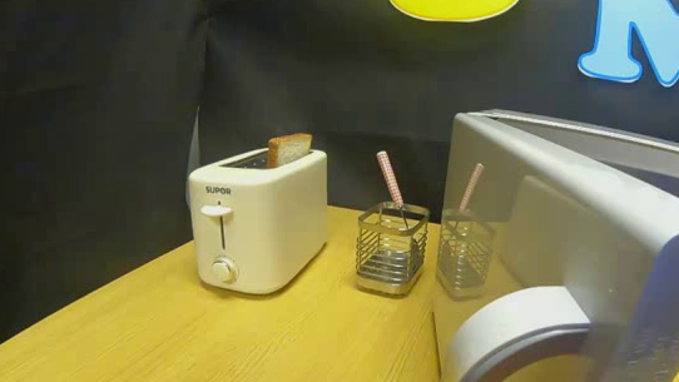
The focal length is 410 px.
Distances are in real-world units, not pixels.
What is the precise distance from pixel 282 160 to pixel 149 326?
0.283 metres

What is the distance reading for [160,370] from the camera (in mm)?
344

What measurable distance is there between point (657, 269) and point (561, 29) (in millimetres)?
715

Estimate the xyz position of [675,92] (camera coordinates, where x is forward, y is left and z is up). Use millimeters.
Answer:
(510, -546, 230)

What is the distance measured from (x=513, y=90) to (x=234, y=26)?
2.163ft

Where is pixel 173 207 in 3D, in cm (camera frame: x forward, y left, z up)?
(95.8, 41.2, -3.0)

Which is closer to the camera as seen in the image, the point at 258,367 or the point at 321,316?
the point at 258,367

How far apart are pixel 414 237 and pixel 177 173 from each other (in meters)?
0.657

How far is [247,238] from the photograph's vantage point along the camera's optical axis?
46.6cm

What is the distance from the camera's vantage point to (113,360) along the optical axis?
35.1 centimetres

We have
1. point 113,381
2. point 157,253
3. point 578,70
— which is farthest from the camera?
point 157,253

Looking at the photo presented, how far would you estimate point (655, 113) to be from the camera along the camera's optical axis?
540 millimetres

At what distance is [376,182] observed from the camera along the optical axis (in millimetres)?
838

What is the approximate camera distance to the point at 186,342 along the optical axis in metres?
0.394

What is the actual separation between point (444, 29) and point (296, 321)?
2.095ft

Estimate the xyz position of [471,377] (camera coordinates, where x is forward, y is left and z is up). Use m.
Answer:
(0.097, -0.035, -0.058)

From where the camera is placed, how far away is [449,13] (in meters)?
0.708

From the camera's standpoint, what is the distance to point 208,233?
1.549ft

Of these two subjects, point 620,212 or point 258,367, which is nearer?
point 620,212

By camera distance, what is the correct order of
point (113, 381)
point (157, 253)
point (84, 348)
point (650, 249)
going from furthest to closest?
point (157, 253) > point (84, 348) > point (113, 381) > point (650, 249)

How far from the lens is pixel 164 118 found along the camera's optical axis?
2.923 feet

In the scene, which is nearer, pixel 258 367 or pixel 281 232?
pixel 258 367

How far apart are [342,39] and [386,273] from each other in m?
0.575
